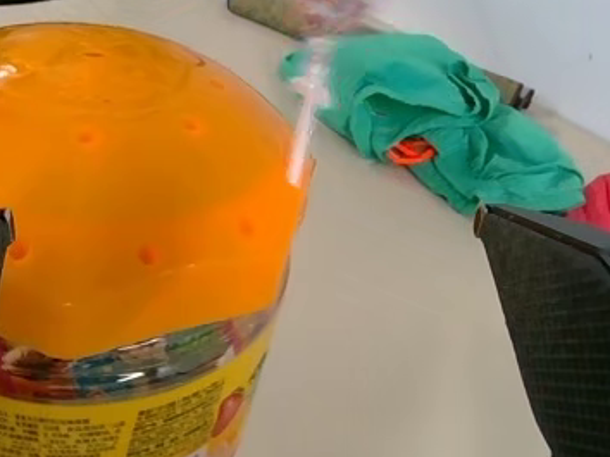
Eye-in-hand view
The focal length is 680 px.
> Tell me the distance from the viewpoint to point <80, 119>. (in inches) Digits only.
6.6
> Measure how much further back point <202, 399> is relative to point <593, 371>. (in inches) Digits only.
4.5
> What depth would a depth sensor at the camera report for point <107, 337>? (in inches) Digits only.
6.1
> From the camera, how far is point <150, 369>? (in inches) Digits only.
6.8
